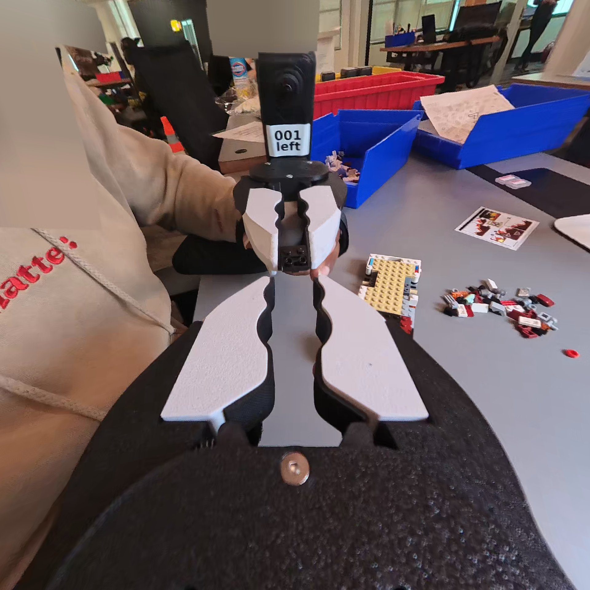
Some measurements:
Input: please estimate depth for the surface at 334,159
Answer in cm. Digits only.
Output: 64.3
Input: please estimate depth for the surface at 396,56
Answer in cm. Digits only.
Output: 304.3
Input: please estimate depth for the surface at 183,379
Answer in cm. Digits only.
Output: 7.2
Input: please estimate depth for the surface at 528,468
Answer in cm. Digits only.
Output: 17.9
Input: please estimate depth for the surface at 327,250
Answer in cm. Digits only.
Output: 15.9
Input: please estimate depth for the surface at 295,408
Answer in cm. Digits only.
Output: 22.4
